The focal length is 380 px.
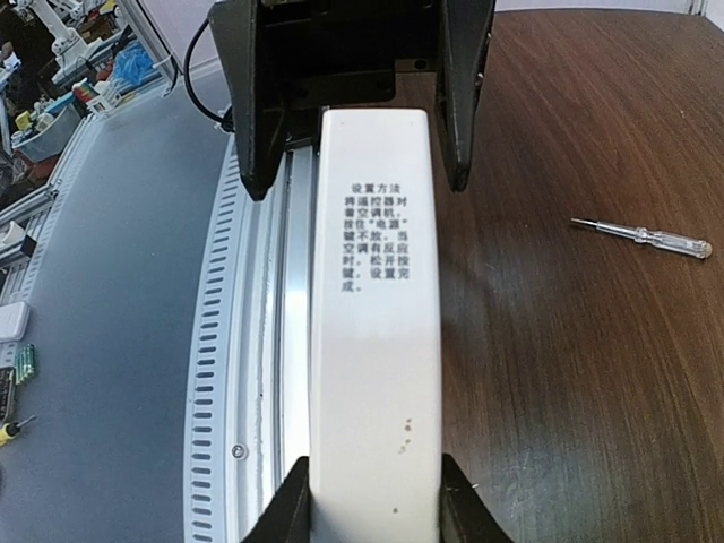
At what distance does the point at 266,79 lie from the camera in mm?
129

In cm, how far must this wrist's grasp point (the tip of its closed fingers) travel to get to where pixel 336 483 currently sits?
2.4

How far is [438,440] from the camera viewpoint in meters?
0.076

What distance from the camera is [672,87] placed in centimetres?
33.6

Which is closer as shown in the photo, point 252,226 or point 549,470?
point 549,470

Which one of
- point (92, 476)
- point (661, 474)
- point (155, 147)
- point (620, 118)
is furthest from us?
point (155, 147)

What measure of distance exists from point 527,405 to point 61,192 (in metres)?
0.727

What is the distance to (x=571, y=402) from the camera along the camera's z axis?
22.1 centimetres

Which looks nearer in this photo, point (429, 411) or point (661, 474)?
point (429, 411)

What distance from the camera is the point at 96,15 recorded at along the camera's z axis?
9.399 feet

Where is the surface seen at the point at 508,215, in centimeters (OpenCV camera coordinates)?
(11.6, -4.4, 30.0)

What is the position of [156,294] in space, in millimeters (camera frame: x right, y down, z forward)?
(-209, 25, 341)

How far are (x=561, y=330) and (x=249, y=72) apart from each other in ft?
0.809

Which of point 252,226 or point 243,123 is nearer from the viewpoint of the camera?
point 243,123

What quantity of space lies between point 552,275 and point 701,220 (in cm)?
17.1

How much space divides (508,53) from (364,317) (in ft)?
1.544

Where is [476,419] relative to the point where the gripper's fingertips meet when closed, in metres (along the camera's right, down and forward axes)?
(0.070, 0.043, 0.140)

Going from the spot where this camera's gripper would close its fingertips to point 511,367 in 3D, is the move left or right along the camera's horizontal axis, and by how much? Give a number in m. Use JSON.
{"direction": "right", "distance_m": 0.096}

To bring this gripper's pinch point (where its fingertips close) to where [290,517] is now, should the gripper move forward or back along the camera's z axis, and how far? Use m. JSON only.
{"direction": "back", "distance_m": 0.029}

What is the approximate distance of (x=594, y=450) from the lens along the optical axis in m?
0.201

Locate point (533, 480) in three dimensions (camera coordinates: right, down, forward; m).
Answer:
(0.105, 0.134, 0.204)

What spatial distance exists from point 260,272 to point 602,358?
281mm

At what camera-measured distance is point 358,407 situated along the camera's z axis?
0.077 meters

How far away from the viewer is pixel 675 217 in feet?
0.857

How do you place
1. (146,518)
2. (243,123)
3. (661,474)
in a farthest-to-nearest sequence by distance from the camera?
(146,518)
(661,474)
(243,123)

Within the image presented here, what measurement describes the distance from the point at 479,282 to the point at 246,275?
0.644 ft

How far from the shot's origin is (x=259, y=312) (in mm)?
306
